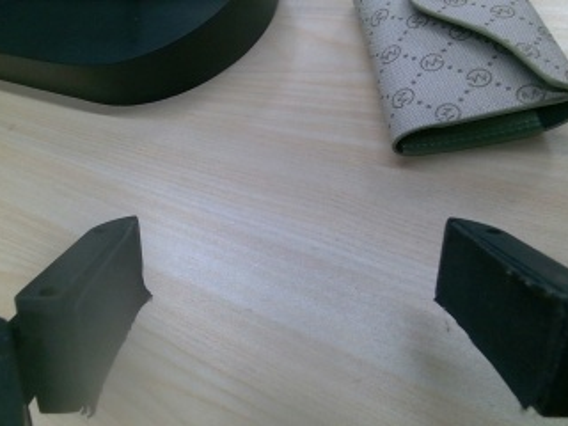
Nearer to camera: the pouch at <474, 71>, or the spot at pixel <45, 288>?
spot at pixel <45, 288>
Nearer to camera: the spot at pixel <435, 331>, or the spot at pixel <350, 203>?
spot at pixel <435, 331>
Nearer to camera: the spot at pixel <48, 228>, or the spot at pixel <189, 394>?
spot at pixel <189, 394>
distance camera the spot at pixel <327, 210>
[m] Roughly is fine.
0.15
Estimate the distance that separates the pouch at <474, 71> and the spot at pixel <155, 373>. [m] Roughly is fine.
0.16
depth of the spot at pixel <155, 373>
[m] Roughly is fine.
0.14
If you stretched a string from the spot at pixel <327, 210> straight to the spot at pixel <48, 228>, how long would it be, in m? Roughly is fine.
0.13
